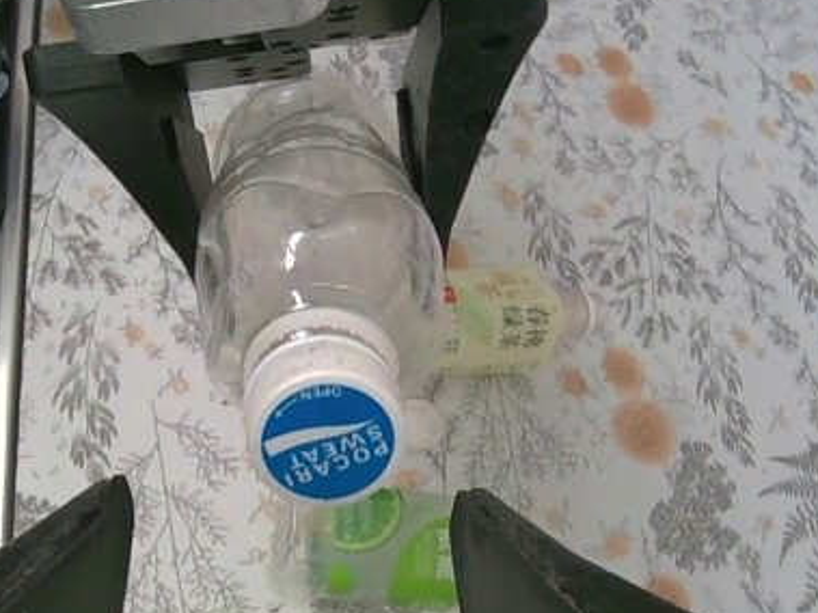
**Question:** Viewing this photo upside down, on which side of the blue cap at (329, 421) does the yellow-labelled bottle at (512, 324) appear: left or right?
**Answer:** Left.

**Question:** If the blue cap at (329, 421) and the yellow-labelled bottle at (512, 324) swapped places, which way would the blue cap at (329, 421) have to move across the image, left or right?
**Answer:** Right.

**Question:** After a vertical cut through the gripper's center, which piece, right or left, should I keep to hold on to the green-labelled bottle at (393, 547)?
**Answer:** Right.

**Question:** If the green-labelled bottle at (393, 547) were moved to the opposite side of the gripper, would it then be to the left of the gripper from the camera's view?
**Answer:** Yes.

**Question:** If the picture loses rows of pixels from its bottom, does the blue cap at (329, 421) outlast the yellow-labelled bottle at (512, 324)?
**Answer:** No.

